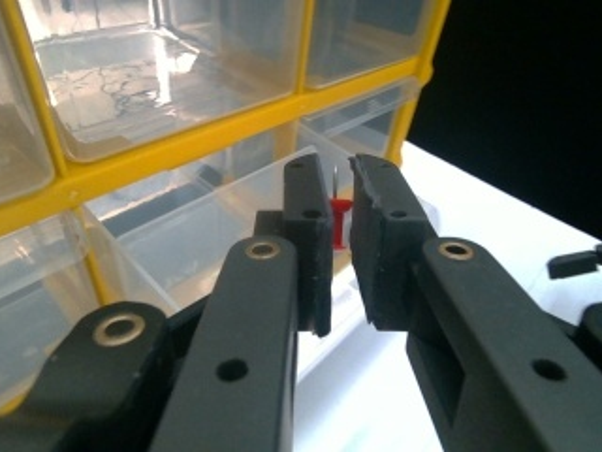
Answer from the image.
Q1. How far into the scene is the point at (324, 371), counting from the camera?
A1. 32.9cm.

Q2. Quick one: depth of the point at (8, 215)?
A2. 13.2cm.

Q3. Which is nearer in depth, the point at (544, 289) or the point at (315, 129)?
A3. The point at (315, 129).

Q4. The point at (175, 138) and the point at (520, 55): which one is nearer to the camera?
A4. The point at (175, 138).

